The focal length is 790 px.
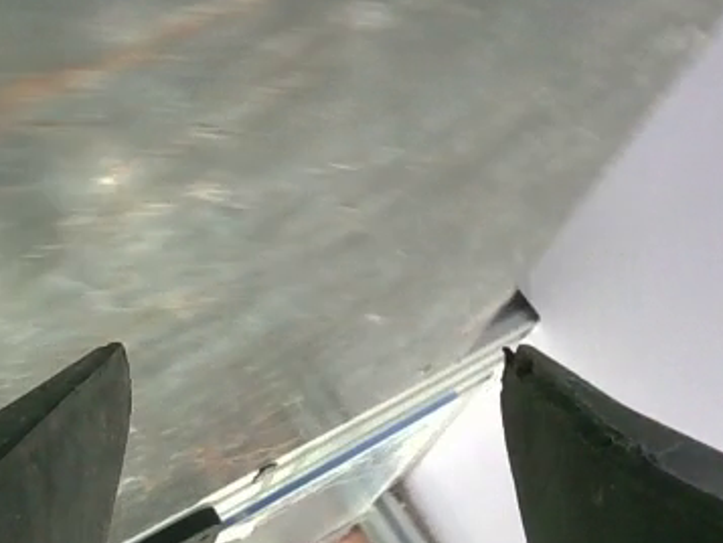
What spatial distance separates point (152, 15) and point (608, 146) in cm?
22.2

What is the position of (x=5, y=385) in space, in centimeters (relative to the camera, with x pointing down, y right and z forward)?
(2.7, -8.3, 18.0)

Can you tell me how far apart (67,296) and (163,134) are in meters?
0.05

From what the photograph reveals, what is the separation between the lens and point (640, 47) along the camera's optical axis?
247 millimetres

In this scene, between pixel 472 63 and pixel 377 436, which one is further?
pixel 377 436

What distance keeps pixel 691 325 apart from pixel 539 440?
0.28m

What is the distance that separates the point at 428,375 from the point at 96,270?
28.6 centimetres

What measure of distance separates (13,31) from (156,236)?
0.07 metres

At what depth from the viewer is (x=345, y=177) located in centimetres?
19.9

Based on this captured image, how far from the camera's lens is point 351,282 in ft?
0.84

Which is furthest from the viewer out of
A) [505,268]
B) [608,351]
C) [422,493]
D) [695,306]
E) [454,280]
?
[422,493]

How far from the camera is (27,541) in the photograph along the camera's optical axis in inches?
3.80

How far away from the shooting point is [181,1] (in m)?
0.12

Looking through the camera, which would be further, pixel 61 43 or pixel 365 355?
pixel 365 355

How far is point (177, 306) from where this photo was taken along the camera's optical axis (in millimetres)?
200

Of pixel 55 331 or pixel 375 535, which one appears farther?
pixel 375 535

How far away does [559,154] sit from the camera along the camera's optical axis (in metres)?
0.28

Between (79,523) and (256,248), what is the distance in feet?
0.31

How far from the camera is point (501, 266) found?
345mm

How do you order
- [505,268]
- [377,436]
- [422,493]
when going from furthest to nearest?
[422,493] > [377,436] > [505,268]

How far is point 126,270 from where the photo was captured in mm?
173

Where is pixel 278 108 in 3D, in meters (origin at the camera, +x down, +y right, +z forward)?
(-0.033, -0.017, 0.159)

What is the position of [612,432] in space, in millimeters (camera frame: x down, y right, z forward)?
(21, 32, 103)
